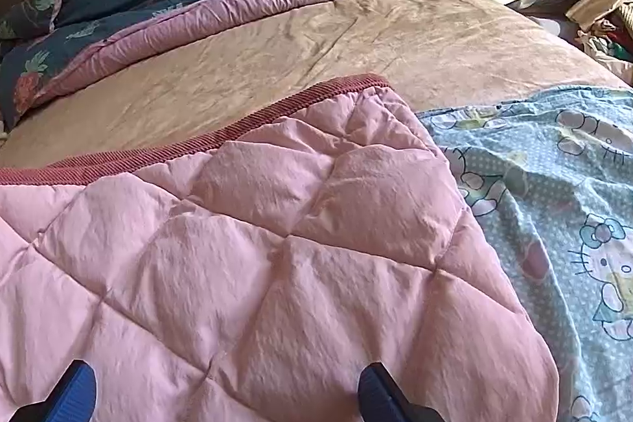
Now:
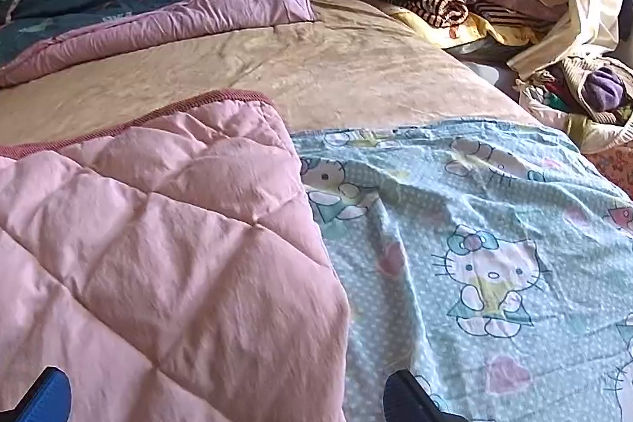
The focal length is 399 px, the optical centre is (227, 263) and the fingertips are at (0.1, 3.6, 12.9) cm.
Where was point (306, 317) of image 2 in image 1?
[520, 395]
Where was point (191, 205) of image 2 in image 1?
[348, 250]
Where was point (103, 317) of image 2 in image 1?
[274, 418]
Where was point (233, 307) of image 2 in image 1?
[441, 394]
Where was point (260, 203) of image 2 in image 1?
[433, 238]
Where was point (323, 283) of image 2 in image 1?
[527, 339]
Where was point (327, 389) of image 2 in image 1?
out of view
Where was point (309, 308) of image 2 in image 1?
[522, 381]
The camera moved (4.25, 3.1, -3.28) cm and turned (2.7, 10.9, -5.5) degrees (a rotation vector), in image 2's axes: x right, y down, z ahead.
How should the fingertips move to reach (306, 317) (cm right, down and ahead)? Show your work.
Match in image 1: (520, 395)
Lens distortion: too large to triangulate
Estimated depth ≈ 15.7 cm
Right of the camera = (x − centre x) × depth ÷ focal length = (306 − 227) × 15.7 ÷ 399 = 3.1 cm
Down from the camera = (y − centre y) × depth ÷ focal length = (317 − 263) × 15.7 ÷ 399 = 2.1 cm
Offset = (right, down, depth) − fingertips = (3.1, 2.1, 15.7) − (0.1, 3.6, 12.9) = (3.0, -1.5, 2.8) cm
If I closed now, would that point be between the fingertips? no
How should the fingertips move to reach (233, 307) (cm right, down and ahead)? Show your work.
Match in image 1: (441, 394)
Lens distortion: too large to triangulate
Estimated depth ≈ 16.5 cm
Right of the camera = (x − centre x) × depth ÷ focal length = (233 − 227) × 16.5 ÷ 399 = 0.2 cm
Down from the camera = (y − centre y) × depth ÷ focal length = (307 − 263) × 16.5 ÷ 399 = 1.8 cm
Offset = (right, down, depth) − fingertips = (0.2, 1.8, 16.5) − (0.1, 3.6, 12.9) = (0.1, -1.8, 3.6) cm
If I closed now, would that point be between the fingertips? no
